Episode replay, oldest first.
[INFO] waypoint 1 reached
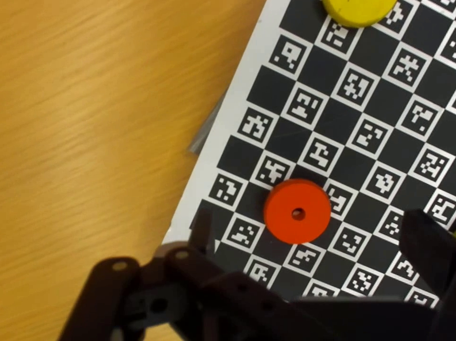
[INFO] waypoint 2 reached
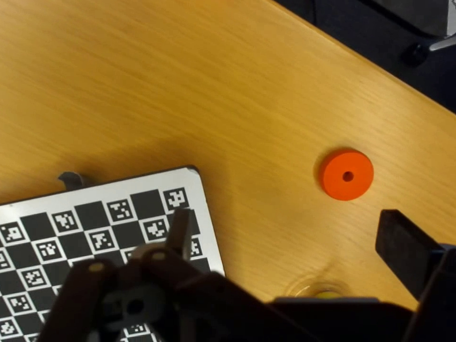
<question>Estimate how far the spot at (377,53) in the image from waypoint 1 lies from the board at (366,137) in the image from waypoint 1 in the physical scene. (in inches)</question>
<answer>1.7 in</answer>
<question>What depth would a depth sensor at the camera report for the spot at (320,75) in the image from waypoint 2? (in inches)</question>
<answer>9.3 in</answer>
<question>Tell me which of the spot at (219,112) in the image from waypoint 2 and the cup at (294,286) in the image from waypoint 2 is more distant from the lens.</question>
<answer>the cup at (294,286) in the image from waypoint 2</answer>
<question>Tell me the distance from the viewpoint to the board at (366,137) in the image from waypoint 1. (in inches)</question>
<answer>7.4 in</answer>
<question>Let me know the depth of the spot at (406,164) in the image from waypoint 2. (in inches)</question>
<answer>10.0 in</answer>
